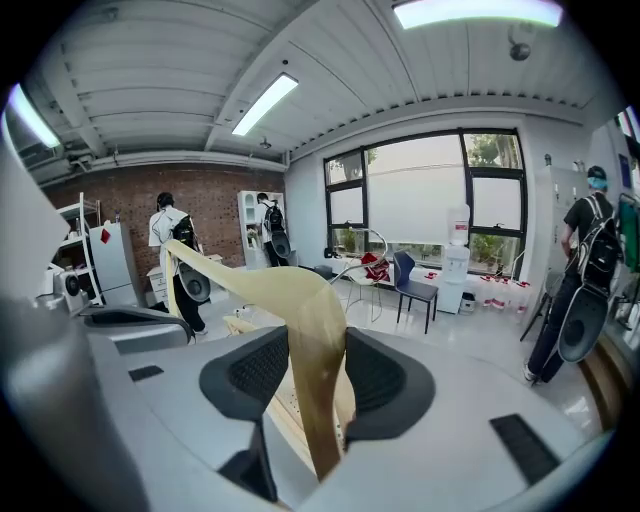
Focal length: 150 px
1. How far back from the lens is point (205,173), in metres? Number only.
2.384
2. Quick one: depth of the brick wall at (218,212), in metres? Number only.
2.707
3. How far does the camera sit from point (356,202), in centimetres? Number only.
288.6
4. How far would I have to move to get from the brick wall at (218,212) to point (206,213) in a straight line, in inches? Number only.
9.6
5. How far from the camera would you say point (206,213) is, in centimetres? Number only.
254.1
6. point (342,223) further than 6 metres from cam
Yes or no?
no
